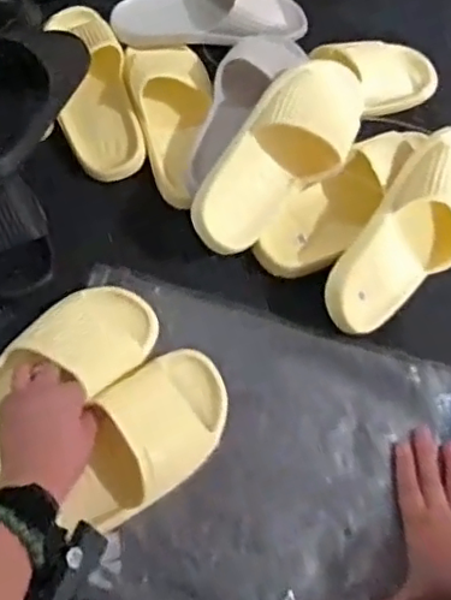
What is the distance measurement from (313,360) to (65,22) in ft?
1.719

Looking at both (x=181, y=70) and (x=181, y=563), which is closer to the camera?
(x=181, y=563)

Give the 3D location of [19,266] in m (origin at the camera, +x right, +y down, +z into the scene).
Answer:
(-0.218, -0.035, 0.719)

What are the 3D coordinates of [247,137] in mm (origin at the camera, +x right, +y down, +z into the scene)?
(24, -177, 743)

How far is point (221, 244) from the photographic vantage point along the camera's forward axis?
2.425 ft

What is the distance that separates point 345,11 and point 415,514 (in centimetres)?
63.1

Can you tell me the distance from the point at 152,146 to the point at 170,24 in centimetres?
20.0

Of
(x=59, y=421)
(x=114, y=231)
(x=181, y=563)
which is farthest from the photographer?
(x=114, y=231)

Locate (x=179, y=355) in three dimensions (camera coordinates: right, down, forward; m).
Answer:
(-0.048, 0.052, 0.719)

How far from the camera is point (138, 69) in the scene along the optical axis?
2.722 ft

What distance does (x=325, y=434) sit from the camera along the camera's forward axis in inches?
29.26

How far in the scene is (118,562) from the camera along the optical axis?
67.8 centimetres

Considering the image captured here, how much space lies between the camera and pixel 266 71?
776mm

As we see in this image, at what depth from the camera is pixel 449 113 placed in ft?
2.919

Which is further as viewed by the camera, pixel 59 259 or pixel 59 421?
pixel 59 259

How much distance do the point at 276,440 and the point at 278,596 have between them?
0.132 meters

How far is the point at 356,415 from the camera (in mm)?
744

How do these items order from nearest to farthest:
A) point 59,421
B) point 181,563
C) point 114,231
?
point 59,421 → point 181,563 → point 114,231

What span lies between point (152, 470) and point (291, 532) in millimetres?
154

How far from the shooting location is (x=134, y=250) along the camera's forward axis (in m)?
0.769

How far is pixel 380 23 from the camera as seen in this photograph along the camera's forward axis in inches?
36.41

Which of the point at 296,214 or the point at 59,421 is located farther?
the point at 296,214

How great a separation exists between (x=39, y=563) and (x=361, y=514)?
1.041 ft
